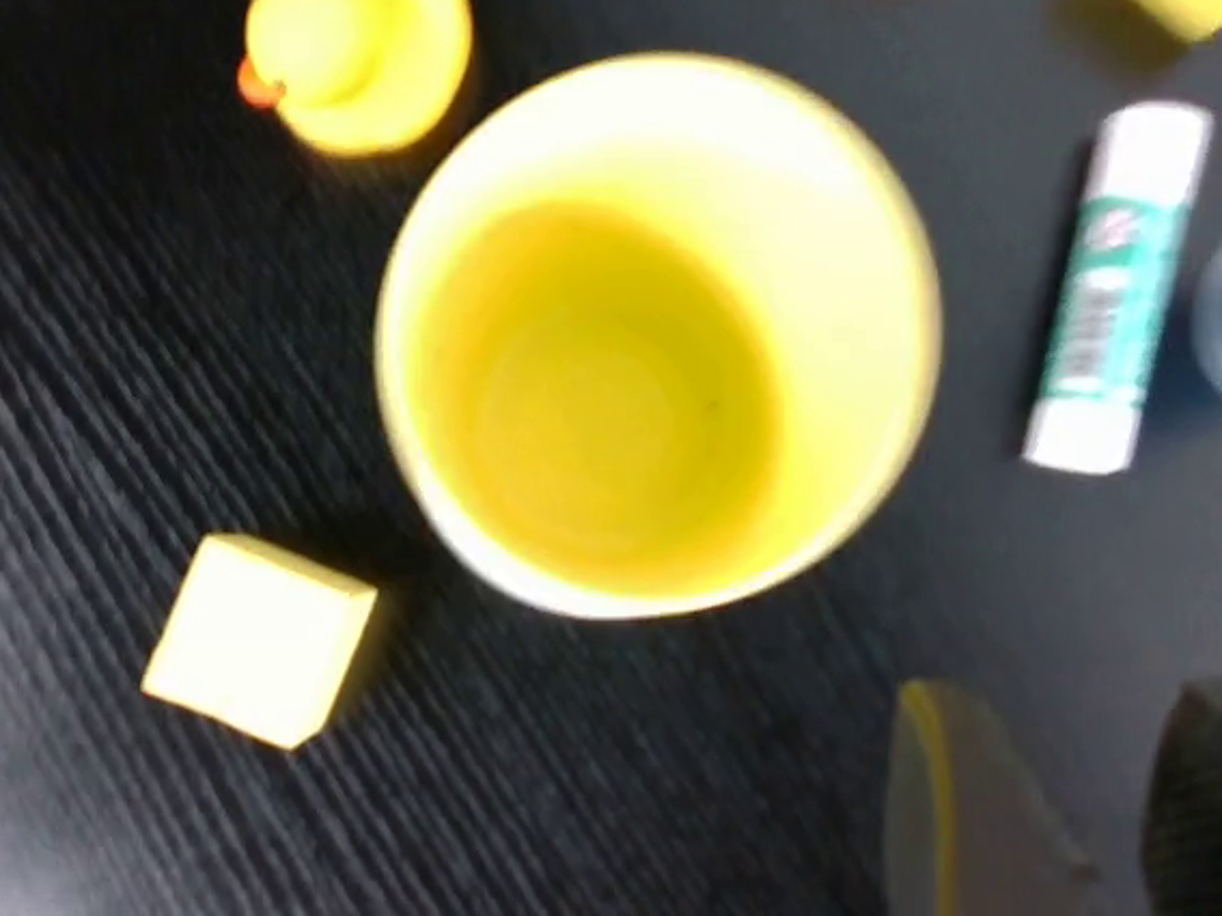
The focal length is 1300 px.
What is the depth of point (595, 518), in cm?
30.6
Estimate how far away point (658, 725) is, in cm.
31.9
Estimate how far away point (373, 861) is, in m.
0.32
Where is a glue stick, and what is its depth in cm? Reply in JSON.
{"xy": [1151, 145], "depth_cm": 30.6}
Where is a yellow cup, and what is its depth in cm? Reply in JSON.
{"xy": [658, 332], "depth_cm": 30.1}
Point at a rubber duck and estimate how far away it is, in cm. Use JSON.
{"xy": [363, 26], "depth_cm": 28.7}
